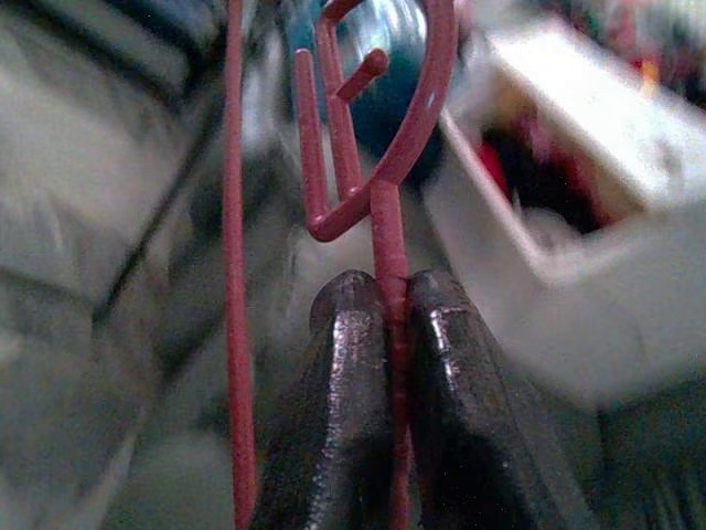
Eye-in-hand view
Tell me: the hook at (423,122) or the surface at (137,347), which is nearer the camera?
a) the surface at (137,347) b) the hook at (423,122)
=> b
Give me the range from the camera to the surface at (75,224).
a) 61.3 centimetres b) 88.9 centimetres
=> b
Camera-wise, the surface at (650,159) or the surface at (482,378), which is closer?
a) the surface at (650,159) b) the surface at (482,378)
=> b
